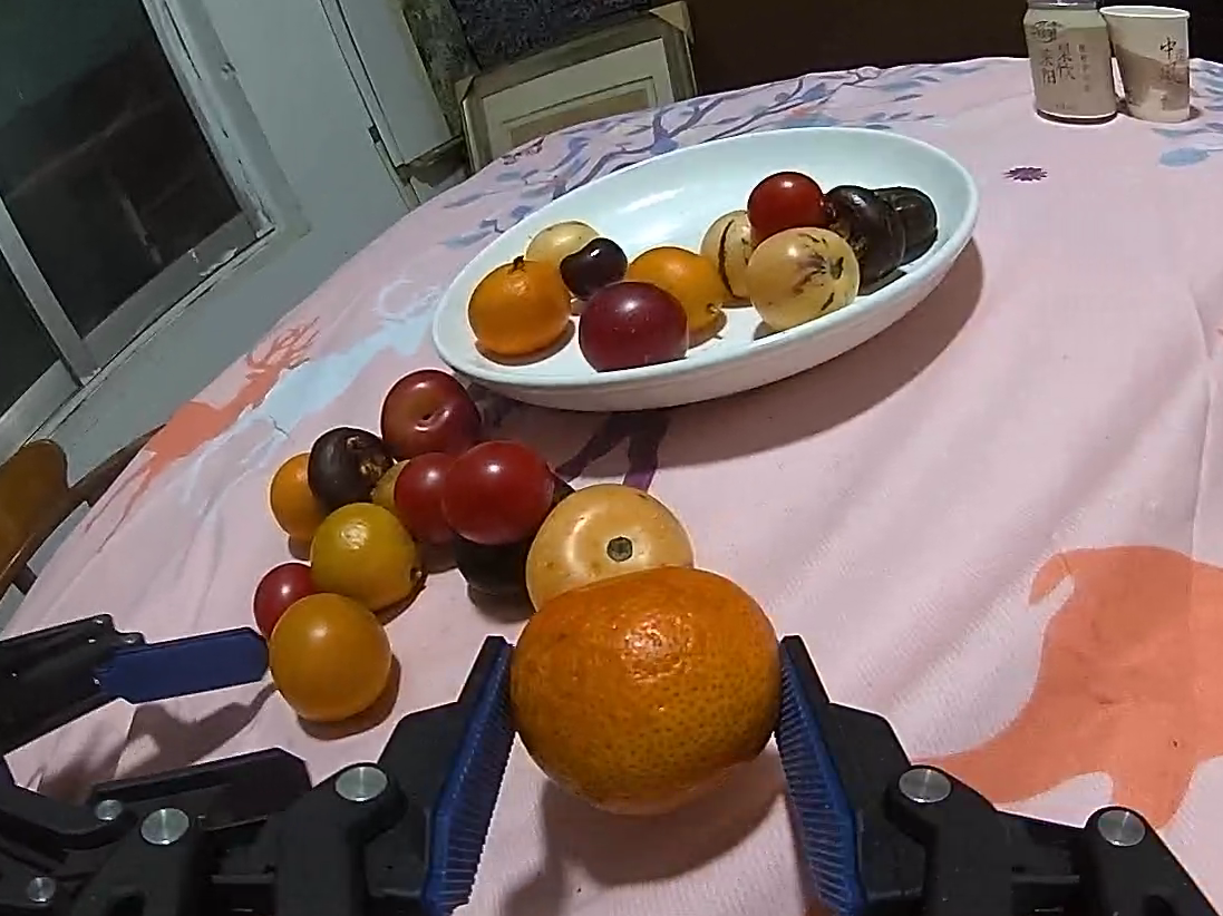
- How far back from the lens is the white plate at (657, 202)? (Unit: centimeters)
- 39.1 centimeters
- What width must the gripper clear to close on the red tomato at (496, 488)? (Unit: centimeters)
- 3.1 centimeters
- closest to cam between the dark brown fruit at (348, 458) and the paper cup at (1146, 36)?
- the dark brown fruit
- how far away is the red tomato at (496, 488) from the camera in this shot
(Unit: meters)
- 0.181 meters
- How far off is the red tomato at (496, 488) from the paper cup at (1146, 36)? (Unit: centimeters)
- 51.1 centimeters
